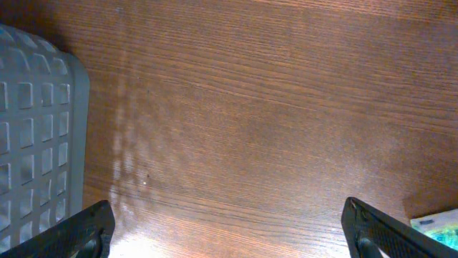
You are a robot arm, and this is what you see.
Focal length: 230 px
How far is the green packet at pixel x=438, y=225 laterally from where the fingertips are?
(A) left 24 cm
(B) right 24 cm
B
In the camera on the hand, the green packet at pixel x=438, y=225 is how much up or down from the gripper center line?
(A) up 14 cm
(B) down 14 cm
B
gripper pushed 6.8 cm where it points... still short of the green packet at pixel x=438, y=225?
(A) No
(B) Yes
B
